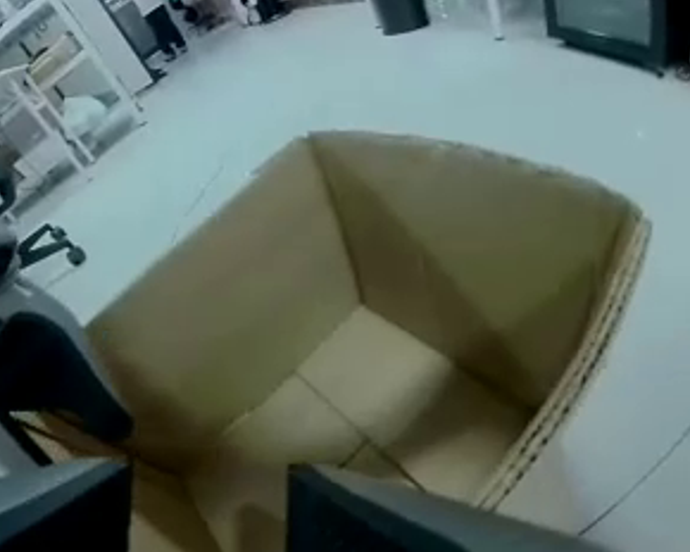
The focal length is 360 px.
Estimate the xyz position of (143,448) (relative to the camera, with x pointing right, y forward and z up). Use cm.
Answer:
(-17.0, 26.7, -15.9)

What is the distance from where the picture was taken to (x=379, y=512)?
6.7 centimetres

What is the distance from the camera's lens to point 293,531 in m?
0.088

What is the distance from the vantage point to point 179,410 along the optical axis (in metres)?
0.283

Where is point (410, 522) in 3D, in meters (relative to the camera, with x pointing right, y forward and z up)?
(0.015, 0.063, -0.045)

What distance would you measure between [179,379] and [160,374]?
0.74 inches

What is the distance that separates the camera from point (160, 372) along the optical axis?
261 mm

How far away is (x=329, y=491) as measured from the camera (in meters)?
0.078

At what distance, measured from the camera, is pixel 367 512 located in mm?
68

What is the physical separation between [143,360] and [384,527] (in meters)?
0.248

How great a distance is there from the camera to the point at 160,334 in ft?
0.826

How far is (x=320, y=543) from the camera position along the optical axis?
7.8 cm

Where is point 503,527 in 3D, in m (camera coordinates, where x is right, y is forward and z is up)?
(0.032, 0.060, -0.044)

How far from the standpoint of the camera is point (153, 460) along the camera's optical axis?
0.277 m
